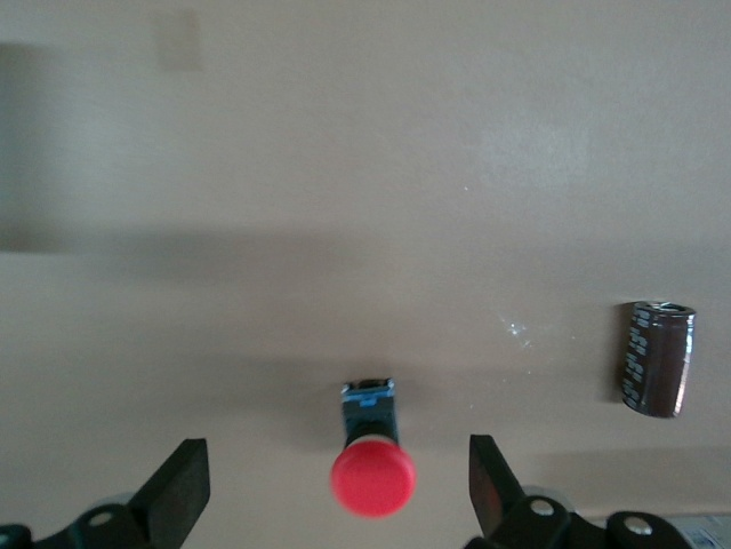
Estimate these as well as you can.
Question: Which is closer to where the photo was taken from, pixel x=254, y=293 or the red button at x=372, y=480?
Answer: The red button at x=372, y=480.

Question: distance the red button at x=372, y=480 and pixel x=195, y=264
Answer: Approximately 5.9 inches.

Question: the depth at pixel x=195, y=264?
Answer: Approximately 9.9 inches.

